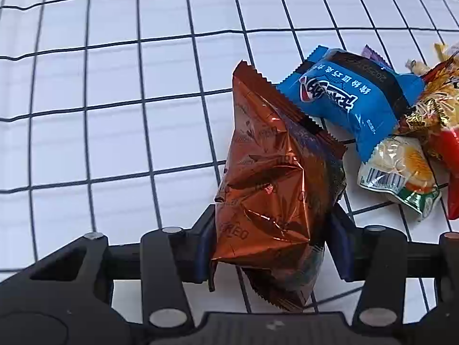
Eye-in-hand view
Question: If you listed the objects in the order a Hebrew reader scans a line, which comes last, the black grid at pixel (x=71, y=50) or the blue packet at pixel (x=342, y=87)?
(1) the black grid
(2) the blue packet
Answer: 1

Question: Which way should the camera pan to push the blue packet at pixel (x=342, y=87) out of the frame as quickly as possible: right or left?
(1) right
(2) left
Answer: 2

